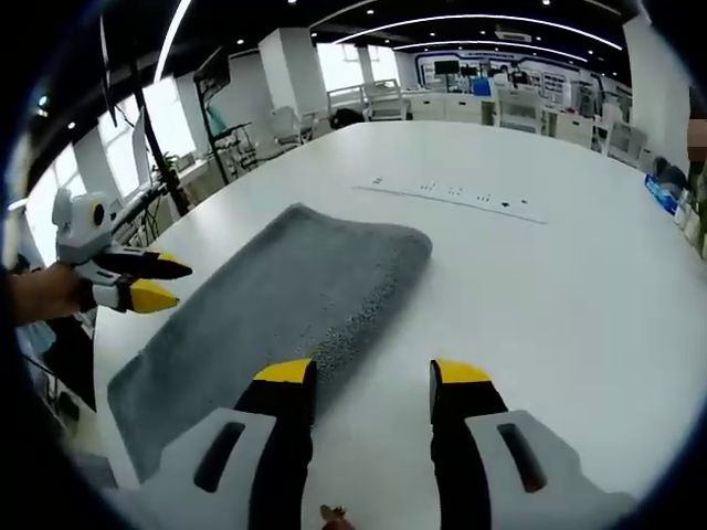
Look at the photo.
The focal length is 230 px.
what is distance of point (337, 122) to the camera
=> about 224.8 cm
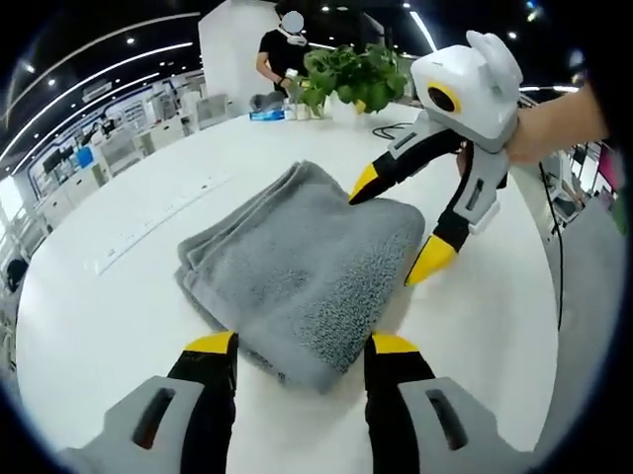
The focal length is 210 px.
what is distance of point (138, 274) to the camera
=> about 19.5 cm
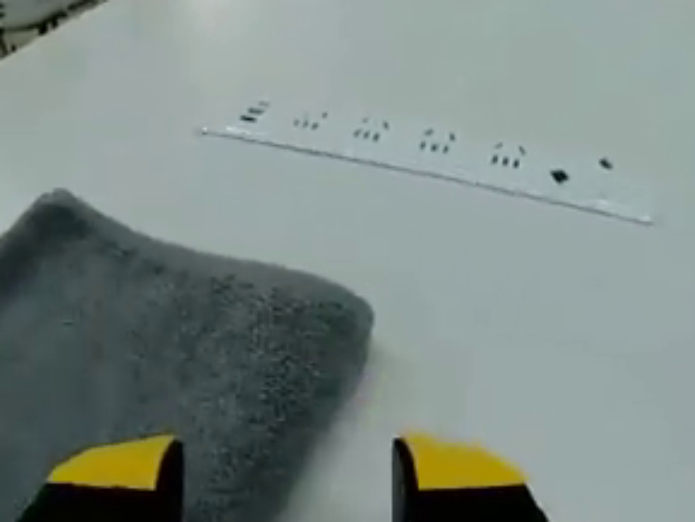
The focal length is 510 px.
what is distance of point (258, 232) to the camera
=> about 24.9 cm
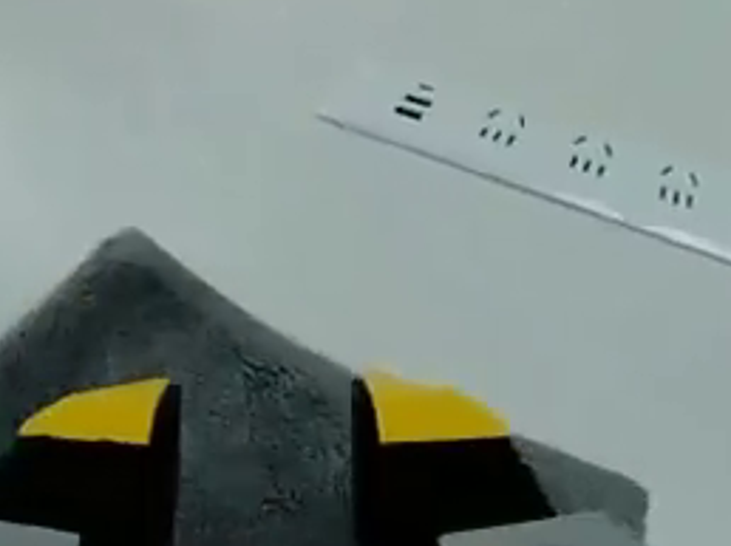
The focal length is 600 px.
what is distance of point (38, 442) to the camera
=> about 8.3 cm
